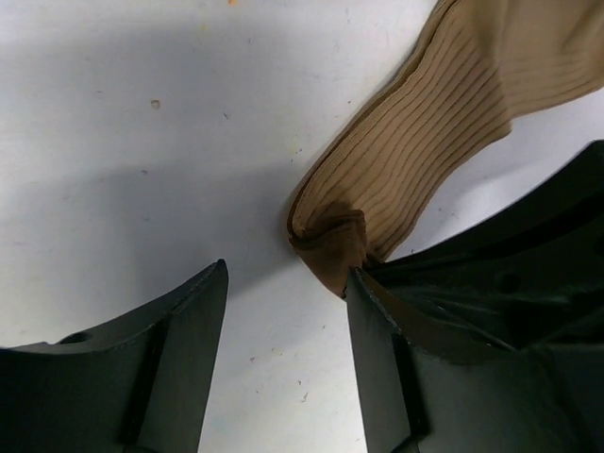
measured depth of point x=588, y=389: 1.2 in.
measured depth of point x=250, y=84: 5.4 in.
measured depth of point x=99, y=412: 2.4 in.
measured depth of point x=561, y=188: 5.0 in.
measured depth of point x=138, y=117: 4.7 in.
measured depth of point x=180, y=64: 4.8 in.
